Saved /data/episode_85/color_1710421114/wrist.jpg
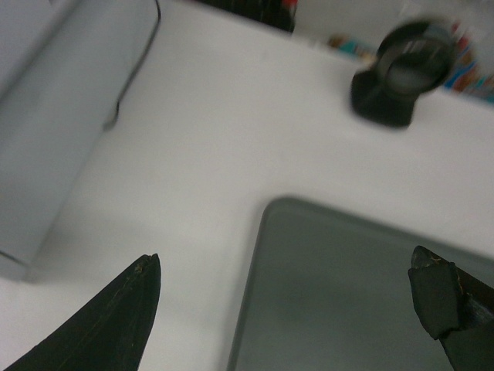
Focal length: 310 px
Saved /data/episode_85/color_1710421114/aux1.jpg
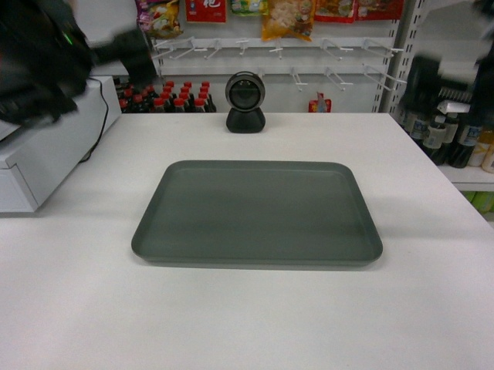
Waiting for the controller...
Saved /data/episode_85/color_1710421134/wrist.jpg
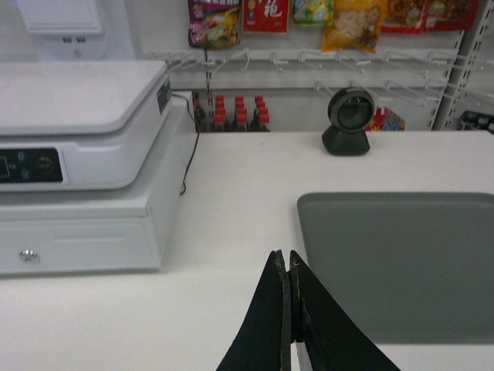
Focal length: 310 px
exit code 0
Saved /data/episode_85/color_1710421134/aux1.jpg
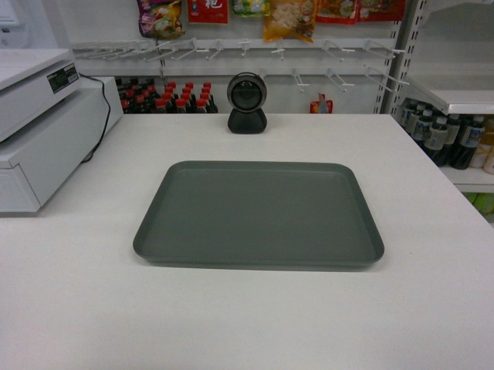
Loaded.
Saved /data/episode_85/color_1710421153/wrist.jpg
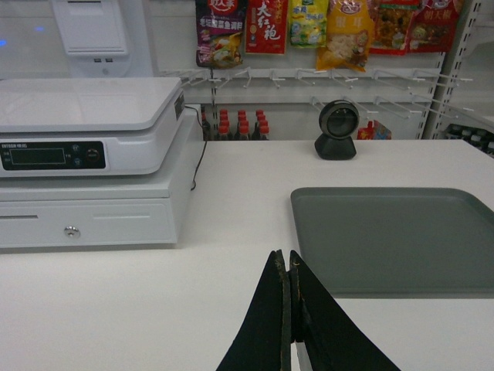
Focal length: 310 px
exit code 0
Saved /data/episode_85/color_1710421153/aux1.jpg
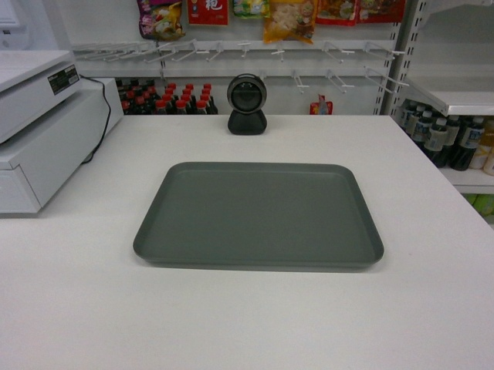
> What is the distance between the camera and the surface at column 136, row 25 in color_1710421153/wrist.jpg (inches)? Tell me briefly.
Close to 24.9 inches.
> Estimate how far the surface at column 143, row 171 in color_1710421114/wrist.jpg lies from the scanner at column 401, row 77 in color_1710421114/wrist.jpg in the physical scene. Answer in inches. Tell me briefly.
~12.9 inches
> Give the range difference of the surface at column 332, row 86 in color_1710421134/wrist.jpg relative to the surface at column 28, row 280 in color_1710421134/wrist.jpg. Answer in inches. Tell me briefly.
Roughly 29.7 inches farther from the camera.
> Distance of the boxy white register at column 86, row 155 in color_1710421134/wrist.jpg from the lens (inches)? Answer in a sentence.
Its depth is about 12.0 inches.
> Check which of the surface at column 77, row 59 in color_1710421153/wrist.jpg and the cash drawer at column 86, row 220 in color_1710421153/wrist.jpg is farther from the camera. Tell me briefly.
The surface at column 77, row 59 in color_1710421153/wrist.jpg, by depth.
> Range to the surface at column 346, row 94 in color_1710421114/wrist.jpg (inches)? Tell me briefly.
About 18.4 inches from the camera.
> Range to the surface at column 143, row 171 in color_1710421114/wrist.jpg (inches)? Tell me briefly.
13.4 inches or so.
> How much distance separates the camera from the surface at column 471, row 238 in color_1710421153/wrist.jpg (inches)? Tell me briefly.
Estimated at 19.2 inches.
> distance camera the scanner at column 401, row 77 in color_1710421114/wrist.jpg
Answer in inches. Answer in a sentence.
The camera is 15.0 inches from the scanner at column 401, row 77 in color_1710421114/wrist.jpg.
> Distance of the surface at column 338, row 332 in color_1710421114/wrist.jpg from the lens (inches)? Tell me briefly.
Somewhere near 11.7 inches.
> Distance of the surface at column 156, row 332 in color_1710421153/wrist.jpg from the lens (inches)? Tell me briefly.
Approximately 13.8 inches.
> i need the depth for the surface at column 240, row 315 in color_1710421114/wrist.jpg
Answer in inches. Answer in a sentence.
It's about 11.2 inches away.
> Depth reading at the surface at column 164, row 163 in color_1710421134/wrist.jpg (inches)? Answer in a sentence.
That's 16.2 inches.
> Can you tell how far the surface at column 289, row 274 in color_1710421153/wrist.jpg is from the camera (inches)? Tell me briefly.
Maybe 3.5 inches.
